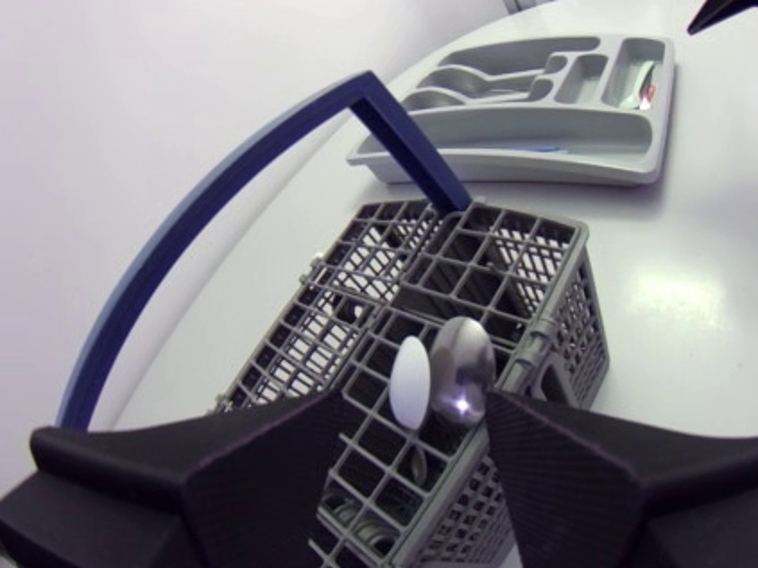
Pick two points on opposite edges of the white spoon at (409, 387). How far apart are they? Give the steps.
Real span ~ 3.0 cm
Opposite edges: (406, 427), (413, 337)
Span in pixels = sqrt((413 - 406)**2 + (427 - 337)**2) = 90 px
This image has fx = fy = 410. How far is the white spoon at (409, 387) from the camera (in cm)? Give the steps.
Distance = focal length * real span / span in pixels = 410 * 3.0 / 90 = 13.7 cm
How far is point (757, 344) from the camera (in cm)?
18.2
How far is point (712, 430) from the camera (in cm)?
17.3
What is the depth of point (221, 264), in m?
0.67
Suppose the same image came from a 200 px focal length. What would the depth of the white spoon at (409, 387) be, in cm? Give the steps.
Distance = focal length * real span / span in pixels = 200 * 3.0 / 90 = 6.7 cm
